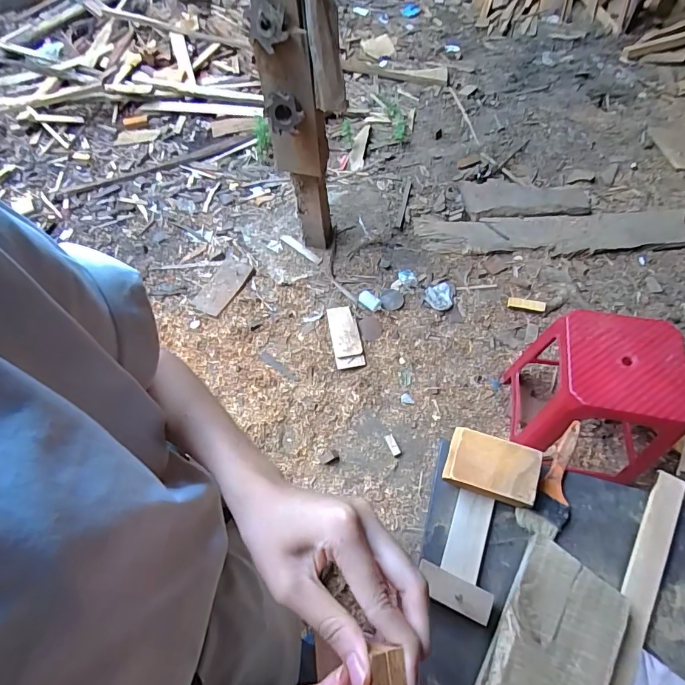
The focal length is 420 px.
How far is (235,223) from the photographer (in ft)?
6.500

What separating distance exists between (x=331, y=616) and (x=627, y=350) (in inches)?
40.88

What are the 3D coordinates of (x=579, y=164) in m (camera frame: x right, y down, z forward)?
(1.169, -0.881, 2.082)

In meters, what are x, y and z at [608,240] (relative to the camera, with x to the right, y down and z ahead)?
(1.099, -0.424, 1.746)

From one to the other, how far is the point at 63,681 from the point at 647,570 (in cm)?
60.6

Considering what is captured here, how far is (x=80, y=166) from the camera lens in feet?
7.396

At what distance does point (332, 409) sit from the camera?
1446mm

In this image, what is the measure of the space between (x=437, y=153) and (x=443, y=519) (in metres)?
2.002

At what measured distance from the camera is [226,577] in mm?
368

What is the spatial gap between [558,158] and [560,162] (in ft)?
0.112

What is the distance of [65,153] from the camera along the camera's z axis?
2.300 metres

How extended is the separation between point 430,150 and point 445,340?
3.766ft

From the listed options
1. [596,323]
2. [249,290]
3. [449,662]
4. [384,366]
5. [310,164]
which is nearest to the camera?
[449,662]

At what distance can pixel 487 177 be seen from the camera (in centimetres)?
199.9

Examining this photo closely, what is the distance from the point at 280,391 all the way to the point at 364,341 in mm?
351

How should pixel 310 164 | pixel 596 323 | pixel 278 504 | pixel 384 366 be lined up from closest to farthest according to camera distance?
pixel 278 504 → pixel 596 323 → pixel 310 164 → pixel 384 366

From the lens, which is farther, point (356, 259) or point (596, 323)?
point (356, 259)

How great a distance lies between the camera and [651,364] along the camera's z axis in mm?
981

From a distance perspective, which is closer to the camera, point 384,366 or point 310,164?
point 310,164

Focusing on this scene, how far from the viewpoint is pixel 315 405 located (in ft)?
4.760

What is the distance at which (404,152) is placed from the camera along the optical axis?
7.100ft

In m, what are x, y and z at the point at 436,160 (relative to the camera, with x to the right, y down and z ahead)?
(0.473, -0.920, 2.128)

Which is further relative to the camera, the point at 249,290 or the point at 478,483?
the point at 249,290
